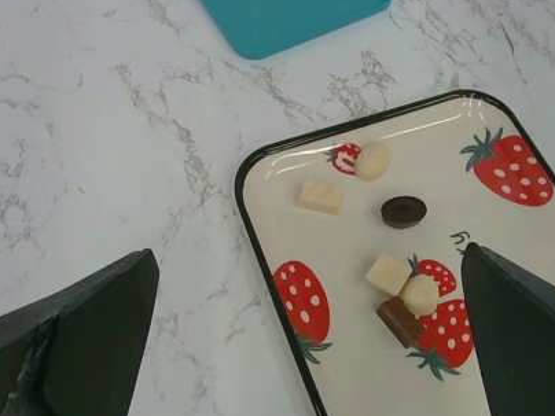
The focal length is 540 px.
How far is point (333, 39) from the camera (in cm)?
54.1
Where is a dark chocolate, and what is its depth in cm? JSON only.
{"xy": [404, 324], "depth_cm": 38.9}
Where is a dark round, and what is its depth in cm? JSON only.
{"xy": [404, 210], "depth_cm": 43.3}
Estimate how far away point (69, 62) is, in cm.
50.3
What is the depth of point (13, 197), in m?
0.435
